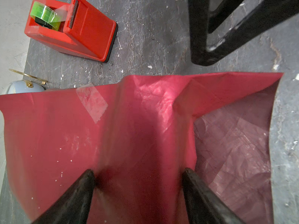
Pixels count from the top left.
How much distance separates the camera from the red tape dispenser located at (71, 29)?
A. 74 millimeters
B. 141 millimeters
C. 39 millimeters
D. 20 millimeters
B
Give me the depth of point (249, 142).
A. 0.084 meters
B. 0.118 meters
B
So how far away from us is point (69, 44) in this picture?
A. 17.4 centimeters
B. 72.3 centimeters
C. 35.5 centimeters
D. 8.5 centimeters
A
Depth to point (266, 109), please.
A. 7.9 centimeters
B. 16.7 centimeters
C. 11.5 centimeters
C
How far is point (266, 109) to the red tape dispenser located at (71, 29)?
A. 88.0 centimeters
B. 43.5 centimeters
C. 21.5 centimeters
C
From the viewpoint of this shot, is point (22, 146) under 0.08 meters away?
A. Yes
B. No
B
